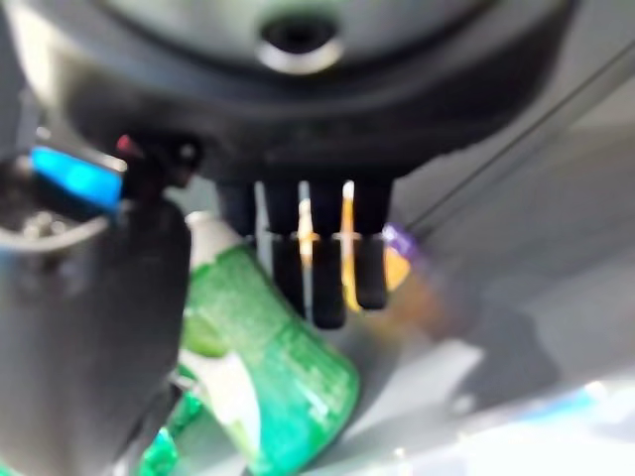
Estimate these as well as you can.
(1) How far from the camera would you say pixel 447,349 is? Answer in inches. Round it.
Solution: 3 inches
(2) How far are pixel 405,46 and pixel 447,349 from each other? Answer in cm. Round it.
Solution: 7 centimetres
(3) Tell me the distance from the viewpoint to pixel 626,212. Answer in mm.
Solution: 69 millimetres
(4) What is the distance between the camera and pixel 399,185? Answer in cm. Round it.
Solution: 28 centimetres
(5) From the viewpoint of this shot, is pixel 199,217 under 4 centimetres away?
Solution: no
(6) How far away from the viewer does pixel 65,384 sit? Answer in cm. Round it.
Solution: 5 centimetres
